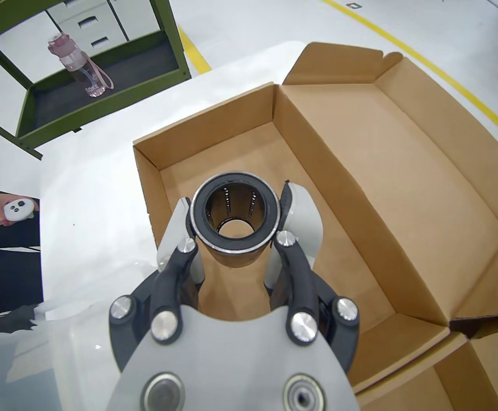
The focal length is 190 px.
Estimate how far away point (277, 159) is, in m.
0.279
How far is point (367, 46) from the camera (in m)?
1.303
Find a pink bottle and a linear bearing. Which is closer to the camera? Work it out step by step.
Pink bottle: pixel (78, 66), depth: about 60.3 cm
Linear bearing: pixel (237, 244), depth: about 10.1 cm
Comparison: 10.1 < 60.3
Closer to the camera: linear bearing
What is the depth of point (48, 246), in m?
0.279
